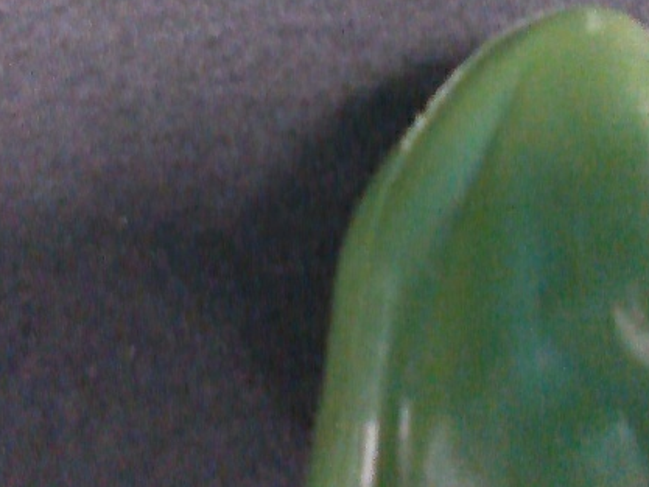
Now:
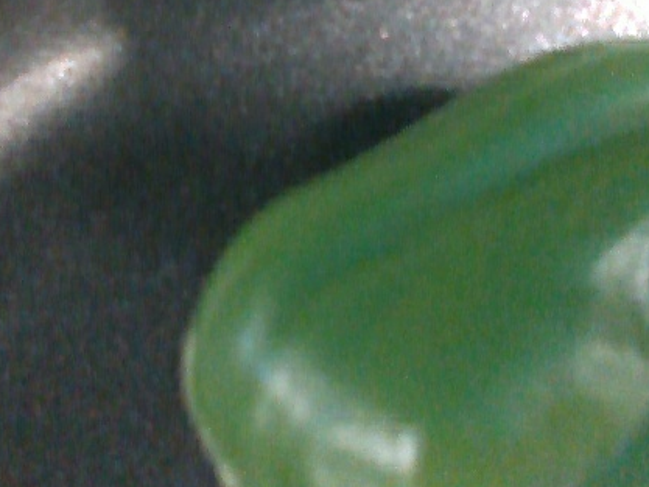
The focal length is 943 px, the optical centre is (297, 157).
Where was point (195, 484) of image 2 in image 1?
out of view
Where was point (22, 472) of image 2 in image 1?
out of view
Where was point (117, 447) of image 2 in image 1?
out of view
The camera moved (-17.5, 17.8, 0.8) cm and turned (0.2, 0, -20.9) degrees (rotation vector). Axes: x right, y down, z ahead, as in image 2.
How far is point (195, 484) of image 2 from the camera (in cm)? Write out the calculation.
Same point in image 1: out of view, so can't triangulate
Estimated depth ≈ 9.9 cm
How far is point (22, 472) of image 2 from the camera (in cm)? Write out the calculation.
Same point in image 1: out of view, so can't triangulate
Estimated depth ≈ 9.9 cm
